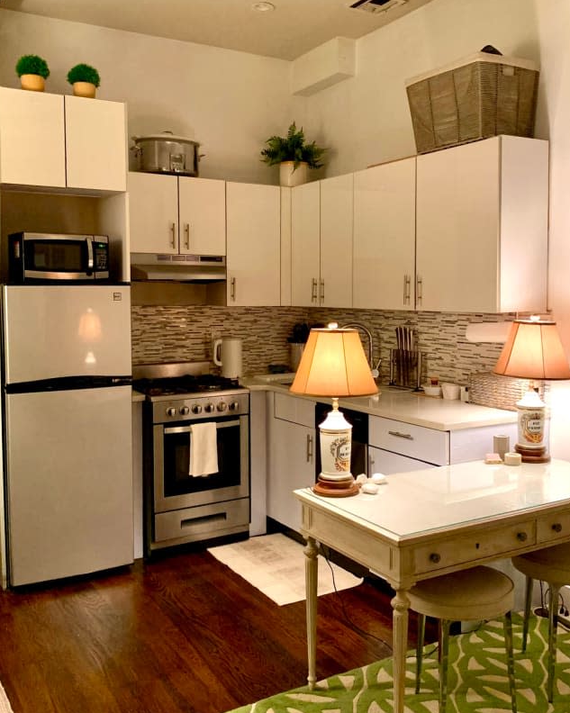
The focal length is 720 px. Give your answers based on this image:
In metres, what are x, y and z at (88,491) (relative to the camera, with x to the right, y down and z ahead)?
(-1.04, 0.72, 3.82)

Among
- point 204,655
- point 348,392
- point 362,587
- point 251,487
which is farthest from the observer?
point 251,487

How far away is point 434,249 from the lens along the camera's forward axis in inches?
140

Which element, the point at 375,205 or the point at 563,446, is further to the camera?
the point at 375,205

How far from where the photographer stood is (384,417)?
3565 mm

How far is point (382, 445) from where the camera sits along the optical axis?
3608 millimetres

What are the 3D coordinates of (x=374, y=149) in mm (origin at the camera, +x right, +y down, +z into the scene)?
(563, -1306, 4512)

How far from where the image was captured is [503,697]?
2.66 m

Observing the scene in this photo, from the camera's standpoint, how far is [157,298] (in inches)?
183

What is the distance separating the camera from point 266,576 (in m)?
3.87

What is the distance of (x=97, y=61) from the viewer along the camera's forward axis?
14.5ft

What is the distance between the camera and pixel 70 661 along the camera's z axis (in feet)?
9.86

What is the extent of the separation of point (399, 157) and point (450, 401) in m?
1.52

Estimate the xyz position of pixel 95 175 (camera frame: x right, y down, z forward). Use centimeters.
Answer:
(-100, -95, 378)

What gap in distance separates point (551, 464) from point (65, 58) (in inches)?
141

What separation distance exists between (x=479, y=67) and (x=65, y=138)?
2.07 meters

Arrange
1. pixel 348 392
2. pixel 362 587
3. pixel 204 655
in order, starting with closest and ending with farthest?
pixel 348 392 → pixel 204 655 → pixel 362 587

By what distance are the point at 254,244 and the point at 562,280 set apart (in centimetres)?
201

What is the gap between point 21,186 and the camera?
3.67 m

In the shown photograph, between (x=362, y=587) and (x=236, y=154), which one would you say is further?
(x=236, y=154)

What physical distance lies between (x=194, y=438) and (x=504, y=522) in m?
2.16

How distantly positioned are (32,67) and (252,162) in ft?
5.65
